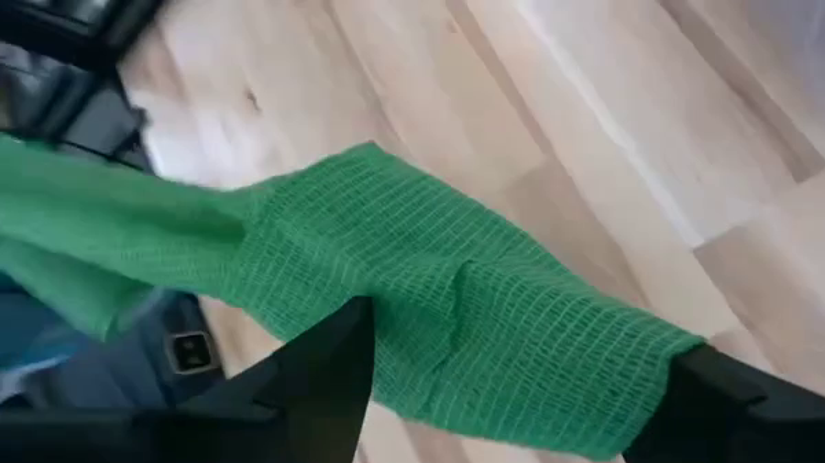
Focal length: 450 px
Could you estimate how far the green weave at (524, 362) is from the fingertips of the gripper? 0.021m
